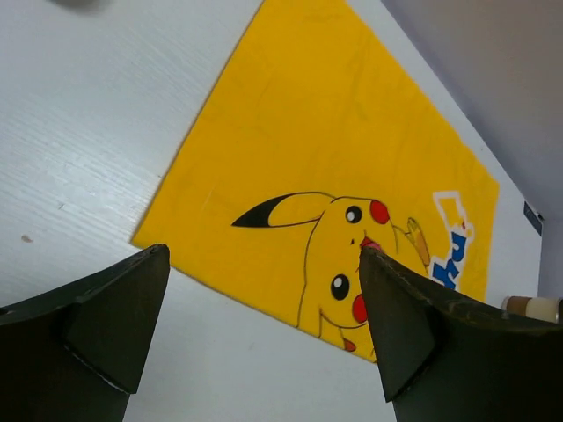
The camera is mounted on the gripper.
Distance from the surface at x=490, y=399 to the placemat at x=334, y=176?
Taking depth into account, the placemat at x=334, y=176 and the surface at x=490, y=399 are 13.6 inches apart.
Between the surface at x=511, y=247 and the surface at x=118, y=94, what's the distance?
A string stretched from the surface at x=511, y=247 to the surface at x=118, y=94 would measure 28.8 inches.
Let me know how far beyond the placemat at x=334, y=176 the surface at x=511, y=247 sits along the viewing direction.
Subtracting the depth of the placemat at x=334, y=176 from that of the surface at x=511, y=247 gives 10.8 inches.
Quick one: depth of the surface at x=322, y=230?
The distance from the camera to the surface at x=322, y=230 comes out to 14.9 inches.
Compute the norm of the vector from the surface at x=480, y=101 to the surface at x=322, y=230.
The surface at x=480, y=101 and the surface at x=322, y=230 sit about 16.9 inches from each other.
Camera-to-surface at x=223, y=374 range?
The z-distance from the camera to the surface at x=223, y=374 is 11.8 inches.
Next, the distance between the surface at x=283, y=148 and the surface at x=223, y=374.
A string stretched from the surface at x=283, y=148 to the surface at x=223, y=374 would measure 8.8 inches.
Next: the surface at x=283, y=148 or the surface at x=118, y=94, which is closer to the camera?
The nearer to the camera, of the surface at x=283, y=148 and the surface at x=118, y=94, is the surface at x=118, y=94.
